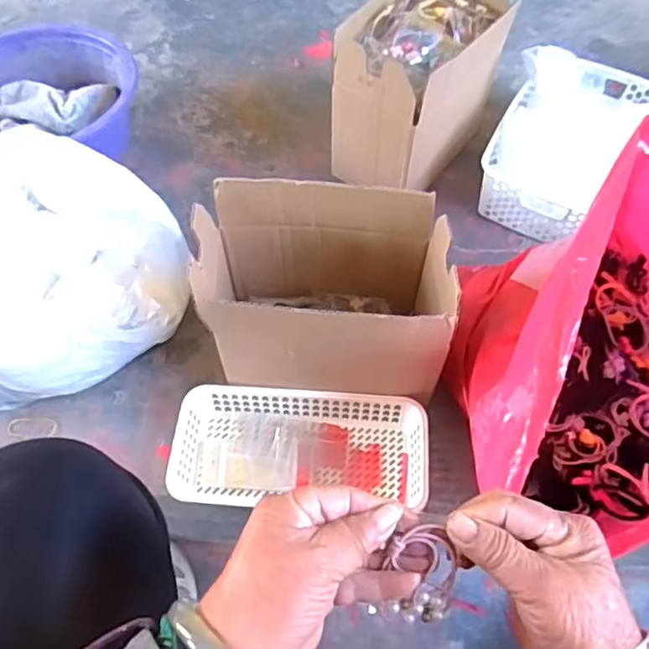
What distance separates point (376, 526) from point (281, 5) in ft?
3.623

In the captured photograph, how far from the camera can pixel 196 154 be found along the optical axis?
932mm

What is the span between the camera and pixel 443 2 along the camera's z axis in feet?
2.652

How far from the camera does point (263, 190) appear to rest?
1.972 feet

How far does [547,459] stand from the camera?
58.4 cm

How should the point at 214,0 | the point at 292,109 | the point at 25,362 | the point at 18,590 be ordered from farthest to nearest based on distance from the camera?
1. the point at 214,0
2. the point at 292,109
3. the point at 25,362
4. the point at 18,590

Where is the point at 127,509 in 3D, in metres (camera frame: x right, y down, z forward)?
(-0.141, 0.132, 0.433)

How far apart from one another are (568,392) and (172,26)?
0.957 m

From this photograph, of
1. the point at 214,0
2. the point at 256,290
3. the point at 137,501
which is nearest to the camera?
the point at 137,501

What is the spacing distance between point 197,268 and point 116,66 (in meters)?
0.546

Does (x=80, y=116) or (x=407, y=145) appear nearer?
(x=407, y=145)

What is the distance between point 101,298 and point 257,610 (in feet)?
1.447

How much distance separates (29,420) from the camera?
27.81 inches

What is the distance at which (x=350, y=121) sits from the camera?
2.635ft

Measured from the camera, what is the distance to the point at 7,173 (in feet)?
2.289

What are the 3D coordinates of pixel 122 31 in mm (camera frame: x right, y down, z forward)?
(-370, -536, 1106)

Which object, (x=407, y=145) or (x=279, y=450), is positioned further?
(x=407, y=145)

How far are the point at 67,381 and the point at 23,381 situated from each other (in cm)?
4.7

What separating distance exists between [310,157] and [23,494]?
700 mm

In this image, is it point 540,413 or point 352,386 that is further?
point 352,386

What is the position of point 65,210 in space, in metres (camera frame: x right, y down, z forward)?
(-0.310, -0.136, 0.726)

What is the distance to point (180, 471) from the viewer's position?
24.96 inches

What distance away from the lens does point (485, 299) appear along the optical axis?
70.2 centimetres
